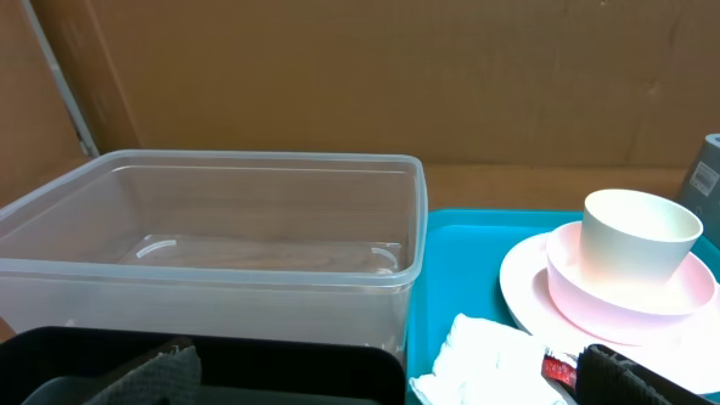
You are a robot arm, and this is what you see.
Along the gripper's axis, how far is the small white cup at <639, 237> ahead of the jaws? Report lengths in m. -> 0.16m in the pointing direction.
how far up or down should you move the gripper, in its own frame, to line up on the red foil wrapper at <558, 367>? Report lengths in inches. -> You'd move 5in down.
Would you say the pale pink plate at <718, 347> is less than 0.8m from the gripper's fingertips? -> Yes
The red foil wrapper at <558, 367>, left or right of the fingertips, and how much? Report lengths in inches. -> 4in right or so.
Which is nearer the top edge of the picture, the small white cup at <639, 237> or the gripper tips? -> The small white cup at <639, 237> is closer to the top edge than the gripper tips.
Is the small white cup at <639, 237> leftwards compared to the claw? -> No
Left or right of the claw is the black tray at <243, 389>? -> Pretty sure it's left.
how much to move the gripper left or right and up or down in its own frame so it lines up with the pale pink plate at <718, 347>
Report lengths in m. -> Move 0.24m right and 0.14m down.
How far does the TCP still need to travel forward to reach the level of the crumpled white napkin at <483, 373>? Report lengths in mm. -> That'd be 101mm.
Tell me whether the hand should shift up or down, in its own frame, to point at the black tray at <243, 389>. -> Move the gripper down.
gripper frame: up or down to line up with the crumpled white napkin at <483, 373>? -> Move the gripper down.
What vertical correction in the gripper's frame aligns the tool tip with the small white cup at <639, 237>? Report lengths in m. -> The gripper should go 0.06m down.
